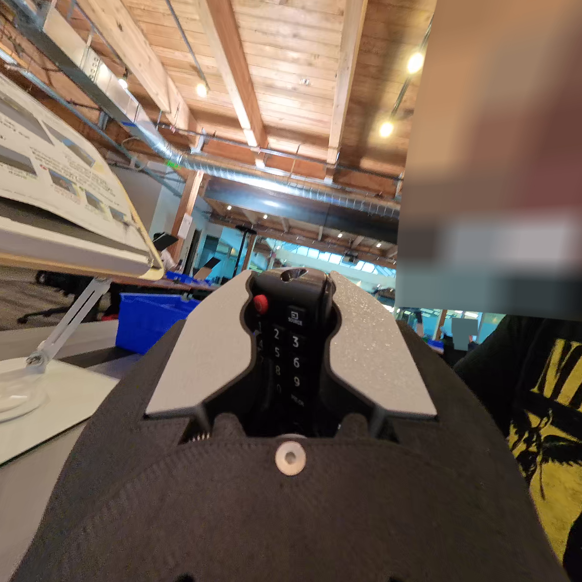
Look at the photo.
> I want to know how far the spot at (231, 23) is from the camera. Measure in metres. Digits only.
2.38
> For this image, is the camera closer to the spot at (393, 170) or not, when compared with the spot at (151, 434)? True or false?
False.
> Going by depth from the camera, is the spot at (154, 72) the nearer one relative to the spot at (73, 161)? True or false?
False.
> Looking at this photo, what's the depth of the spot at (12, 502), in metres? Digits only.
0.16
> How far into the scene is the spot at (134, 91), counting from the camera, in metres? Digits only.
3.73
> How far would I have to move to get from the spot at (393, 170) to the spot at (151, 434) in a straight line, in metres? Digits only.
4.80
